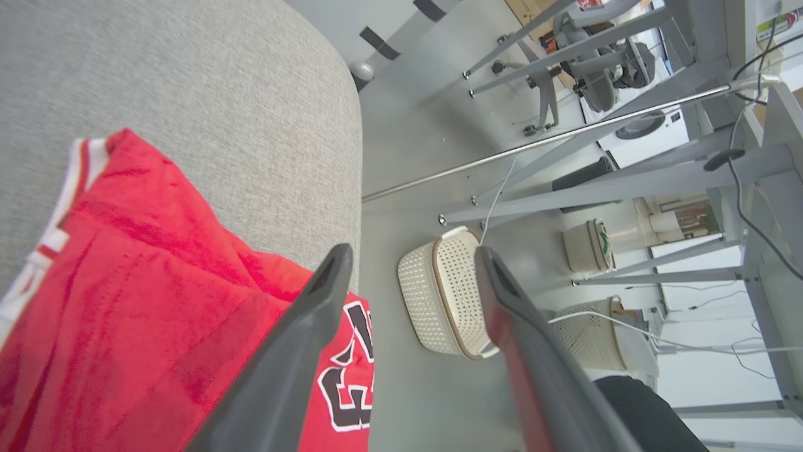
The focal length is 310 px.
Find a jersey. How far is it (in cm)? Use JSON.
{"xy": [138, 282], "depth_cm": 12.5}
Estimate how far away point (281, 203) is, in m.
0.222
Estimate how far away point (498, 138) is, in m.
1.493
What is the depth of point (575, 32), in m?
1.449
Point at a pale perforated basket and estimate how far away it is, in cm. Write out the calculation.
Position in the image: (440, 302)
Edges: (435, 240), (454, 354)
Size in pixels = √((454 − 435)² + (354 − 240)²) = 116 px
Real size ≈ 29.2 cm
Depth = focal length × real size / size in pixels = 310 × 29.2 / 116 = 78.0 cm
